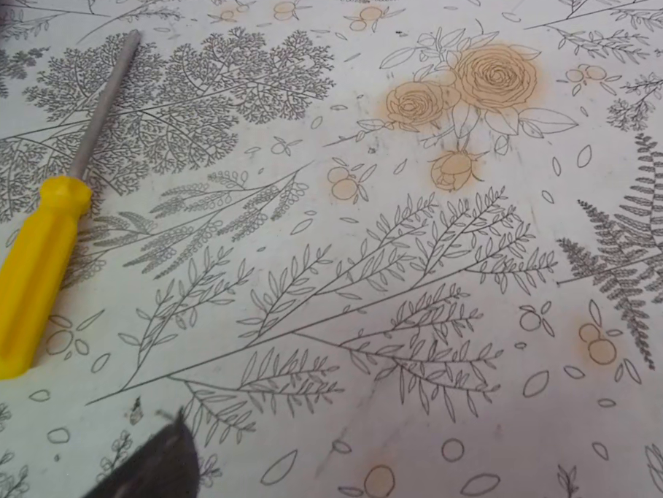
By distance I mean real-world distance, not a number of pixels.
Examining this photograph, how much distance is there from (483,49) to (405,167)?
9.3cm

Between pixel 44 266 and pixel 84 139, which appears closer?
pixel 44 266

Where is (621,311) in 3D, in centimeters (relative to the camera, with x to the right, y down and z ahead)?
(10.8, 2.2, 16.9)

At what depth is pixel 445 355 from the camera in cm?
17.4

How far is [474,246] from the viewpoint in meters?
0.194

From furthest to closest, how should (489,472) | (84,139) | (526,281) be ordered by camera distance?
1. (84,139)
2. (526,281)
3. (489,472)

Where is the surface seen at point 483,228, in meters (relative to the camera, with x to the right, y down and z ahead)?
(0.064, -0.008, 0.197)

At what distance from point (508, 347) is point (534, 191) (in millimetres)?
69

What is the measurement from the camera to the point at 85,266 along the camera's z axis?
218mm

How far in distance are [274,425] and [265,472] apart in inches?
0.49

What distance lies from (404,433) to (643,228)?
0.123 m

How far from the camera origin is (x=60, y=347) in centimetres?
20.2

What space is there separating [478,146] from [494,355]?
9.4cm

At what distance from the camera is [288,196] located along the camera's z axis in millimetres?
222

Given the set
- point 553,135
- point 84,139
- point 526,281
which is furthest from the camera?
point 84,139

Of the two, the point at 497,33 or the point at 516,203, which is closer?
the point at 516,203

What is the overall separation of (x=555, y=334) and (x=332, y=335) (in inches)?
3.18

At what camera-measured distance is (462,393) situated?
0.546ft

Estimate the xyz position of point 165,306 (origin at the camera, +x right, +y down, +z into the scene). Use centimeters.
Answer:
(-5.9, 1.8, 20.4)

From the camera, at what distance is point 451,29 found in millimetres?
267

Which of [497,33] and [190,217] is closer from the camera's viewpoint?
[190,217]

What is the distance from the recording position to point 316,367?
0.181 meters

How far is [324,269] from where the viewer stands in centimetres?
20.0
